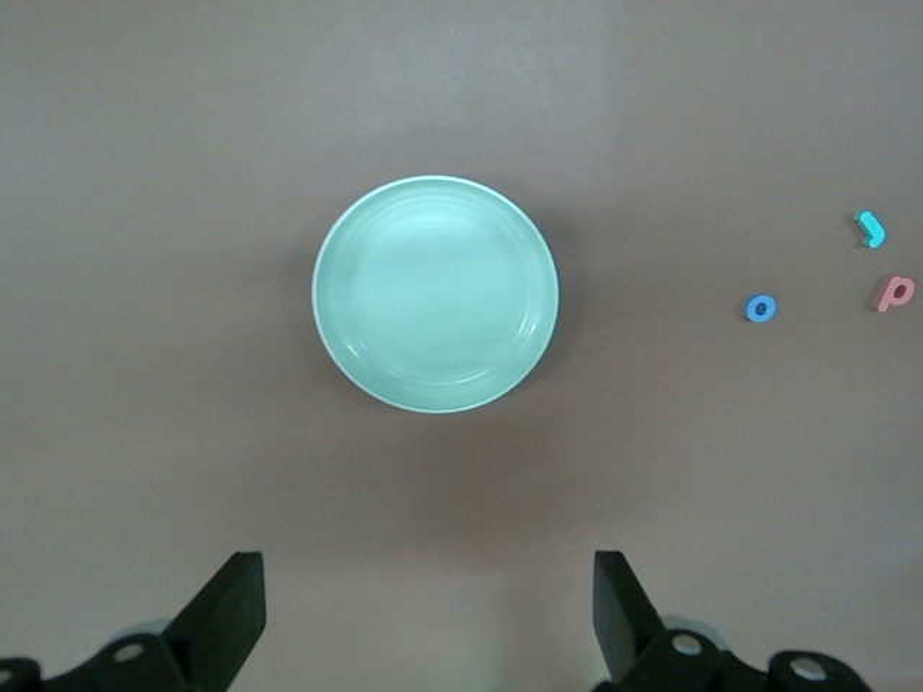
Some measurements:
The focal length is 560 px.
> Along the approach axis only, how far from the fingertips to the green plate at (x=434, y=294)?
32.0 cm ahead.
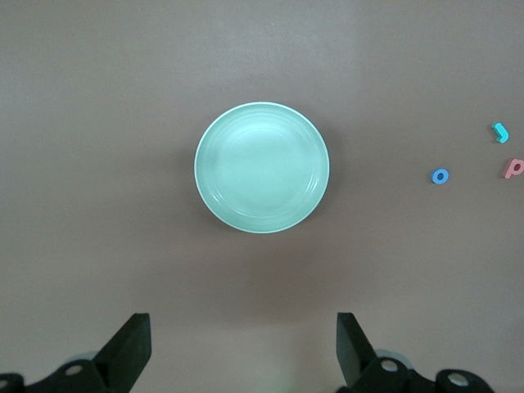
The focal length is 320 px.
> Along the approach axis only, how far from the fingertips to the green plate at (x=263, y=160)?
33.2 cm ahead.
